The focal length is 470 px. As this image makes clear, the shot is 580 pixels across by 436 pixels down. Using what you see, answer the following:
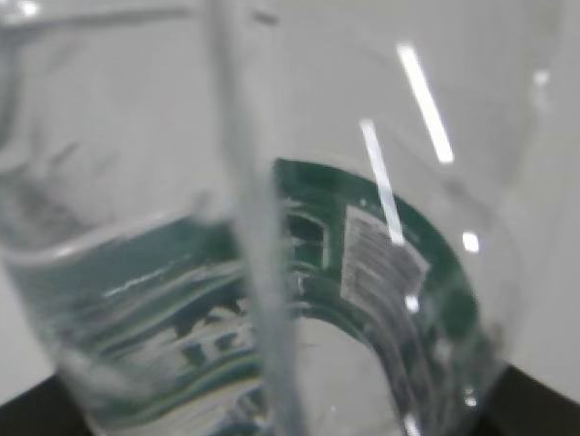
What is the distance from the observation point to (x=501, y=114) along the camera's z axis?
0.346 metres

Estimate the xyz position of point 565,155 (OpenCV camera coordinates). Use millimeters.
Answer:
(199, -45, 346)

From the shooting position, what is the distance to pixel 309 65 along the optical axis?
33.3 centimetres

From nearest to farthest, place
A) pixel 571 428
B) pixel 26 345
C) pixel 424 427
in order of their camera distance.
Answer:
pixel 571 428, pixel 424 427, pixel 26 345

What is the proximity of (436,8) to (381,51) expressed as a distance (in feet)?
0.182

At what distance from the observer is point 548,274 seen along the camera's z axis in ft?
1.106

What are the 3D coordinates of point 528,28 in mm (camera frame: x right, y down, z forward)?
(177, -141, 353)

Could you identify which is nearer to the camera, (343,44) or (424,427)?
(424,427)

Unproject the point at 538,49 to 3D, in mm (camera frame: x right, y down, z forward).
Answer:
(185, -125, 354)

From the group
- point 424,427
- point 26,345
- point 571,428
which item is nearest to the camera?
point 571,428

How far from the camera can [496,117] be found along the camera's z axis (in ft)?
1.131

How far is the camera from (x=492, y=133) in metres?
0.343

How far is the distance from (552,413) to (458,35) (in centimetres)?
33.6

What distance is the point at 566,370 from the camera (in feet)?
1.073

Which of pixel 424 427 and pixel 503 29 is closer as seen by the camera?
pixel 424 427

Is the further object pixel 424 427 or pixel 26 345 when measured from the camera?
pixel 26 345

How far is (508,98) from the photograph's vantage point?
348 millimetres

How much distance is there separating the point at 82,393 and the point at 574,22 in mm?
412

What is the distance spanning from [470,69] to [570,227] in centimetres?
13.3

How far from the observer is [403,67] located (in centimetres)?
34.3

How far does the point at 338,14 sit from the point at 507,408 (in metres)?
0.331

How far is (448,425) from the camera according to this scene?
0.265 feet

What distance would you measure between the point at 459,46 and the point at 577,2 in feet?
0.327
